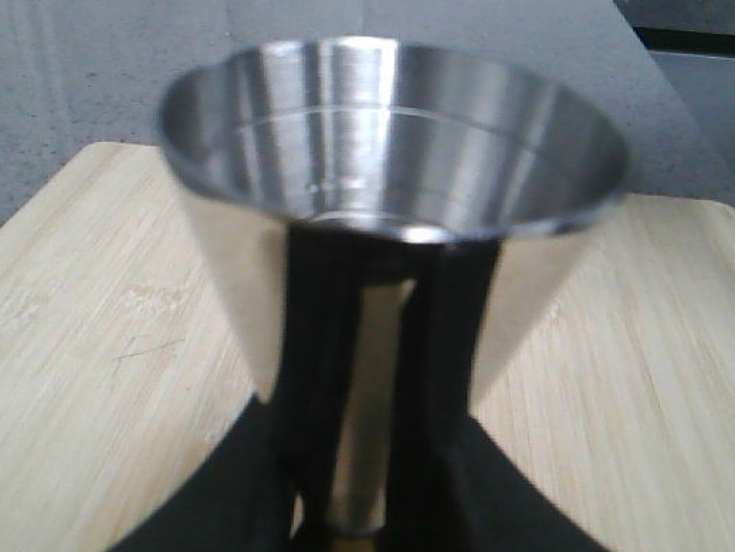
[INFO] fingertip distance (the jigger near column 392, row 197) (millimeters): 41
